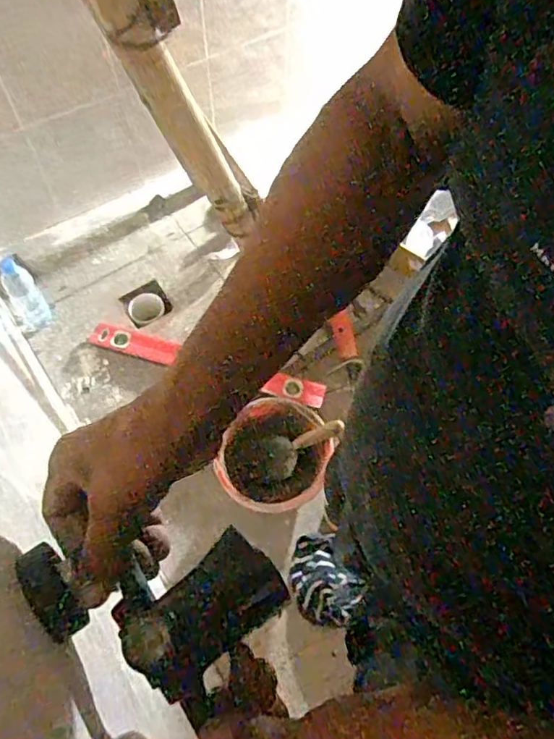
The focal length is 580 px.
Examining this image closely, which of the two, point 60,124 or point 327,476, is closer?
point 327,476

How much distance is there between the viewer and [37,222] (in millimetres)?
1522

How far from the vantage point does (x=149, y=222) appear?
1.568m

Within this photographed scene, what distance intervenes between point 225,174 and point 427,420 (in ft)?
2.828

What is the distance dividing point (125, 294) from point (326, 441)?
1175 millimetres

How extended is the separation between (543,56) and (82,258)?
1379 millimetres

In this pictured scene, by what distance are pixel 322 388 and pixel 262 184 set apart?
1497 mm

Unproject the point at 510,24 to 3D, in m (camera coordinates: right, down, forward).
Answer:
(0.115, -0.170, 0.268)

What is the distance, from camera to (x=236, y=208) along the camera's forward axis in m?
1.140

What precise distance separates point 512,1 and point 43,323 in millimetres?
1384

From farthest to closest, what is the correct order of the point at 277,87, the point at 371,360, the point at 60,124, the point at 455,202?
1. the point at 277,87
2. the point at 60,124
3. the point at 371,360
4. the point at 455,202

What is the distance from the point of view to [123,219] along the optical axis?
1.638m

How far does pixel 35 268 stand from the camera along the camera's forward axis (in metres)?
1.444

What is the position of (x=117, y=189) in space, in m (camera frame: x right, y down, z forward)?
(-0.451, -0.512, 1.588)

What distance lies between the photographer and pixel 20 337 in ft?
4.667

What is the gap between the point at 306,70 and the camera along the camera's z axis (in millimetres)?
1623

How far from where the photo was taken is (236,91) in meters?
1.559

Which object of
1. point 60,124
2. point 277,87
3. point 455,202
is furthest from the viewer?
point 277,87

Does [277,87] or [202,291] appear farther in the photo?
[277,87]

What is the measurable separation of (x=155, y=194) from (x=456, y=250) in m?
1.431

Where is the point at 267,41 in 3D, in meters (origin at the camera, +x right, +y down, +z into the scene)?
(-0.027, -0.894, 1.492)

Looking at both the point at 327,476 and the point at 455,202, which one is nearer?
the point at 455,202

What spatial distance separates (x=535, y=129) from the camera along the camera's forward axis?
30.7cm
